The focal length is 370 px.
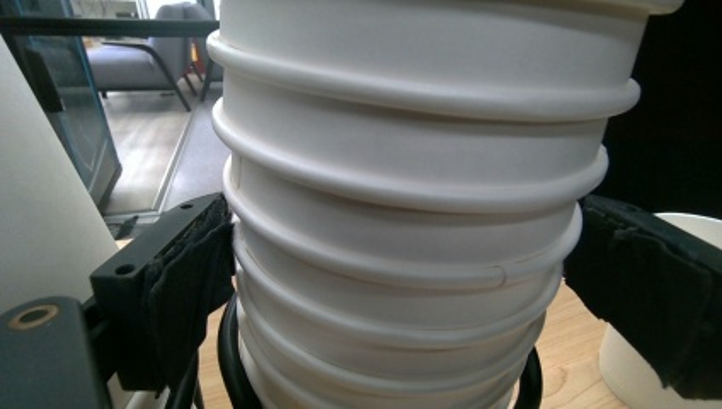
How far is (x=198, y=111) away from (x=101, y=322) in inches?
126.54

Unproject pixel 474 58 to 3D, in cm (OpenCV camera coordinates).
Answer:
(1.4, -1.7, 4.3)

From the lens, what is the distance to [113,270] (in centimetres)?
6.1

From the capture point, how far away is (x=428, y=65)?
43 millimetres

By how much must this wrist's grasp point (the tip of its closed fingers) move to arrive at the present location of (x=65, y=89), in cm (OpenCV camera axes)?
(-106.5, -41.6, 120.1)

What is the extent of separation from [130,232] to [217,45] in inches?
65.60

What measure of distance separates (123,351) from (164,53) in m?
3.356

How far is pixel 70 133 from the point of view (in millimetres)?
1308

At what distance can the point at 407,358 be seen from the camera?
0.064 meters

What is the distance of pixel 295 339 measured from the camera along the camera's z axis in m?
0.068

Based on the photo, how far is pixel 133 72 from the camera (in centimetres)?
268.8

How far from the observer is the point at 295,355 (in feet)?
0.222

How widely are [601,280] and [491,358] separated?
33mm

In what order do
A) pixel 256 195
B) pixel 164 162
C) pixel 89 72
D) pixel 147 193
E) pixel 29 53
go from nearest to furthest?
pixel 256 195
pixel 29 53
pixel 89 72
pixel 147 193
pixel 164 162

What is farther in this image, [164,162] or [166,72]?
[166,72]

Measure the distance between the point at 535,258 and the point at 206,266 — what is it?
0.066 metres

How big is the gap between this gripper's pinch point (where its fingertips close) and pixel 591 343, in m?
0.257

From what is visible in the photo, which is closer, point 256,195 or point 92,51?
point 256,195

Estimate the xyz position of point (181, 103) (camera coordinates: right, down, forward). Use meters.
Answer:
(-1.518, -0.858, 3.138)

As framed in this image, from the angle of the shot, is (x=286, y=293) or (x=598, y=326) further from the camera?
(x=598, y=326)

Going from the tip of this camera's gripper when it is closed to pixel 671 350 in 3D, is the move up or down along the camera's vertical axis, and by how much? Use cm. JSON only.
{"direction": "down", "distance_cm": 2.1}

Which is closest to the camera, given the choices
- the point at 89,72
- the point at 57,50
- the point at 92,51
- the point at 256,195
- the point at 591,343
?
the point at 256,195

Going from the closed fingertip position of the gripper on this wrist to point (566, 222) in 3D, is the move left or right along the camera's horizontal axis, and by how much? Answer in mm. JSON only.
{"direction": "right", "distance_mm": 25}

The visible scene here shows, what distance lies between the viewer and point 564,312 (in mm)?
306

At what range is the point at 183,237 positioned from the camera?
0.075 metres

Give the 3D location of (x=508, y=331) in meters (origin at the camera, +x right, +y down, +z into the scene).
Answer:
(0.026, 0.023, 0.065)

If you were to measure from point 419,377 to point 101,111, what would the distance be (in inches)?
79.17
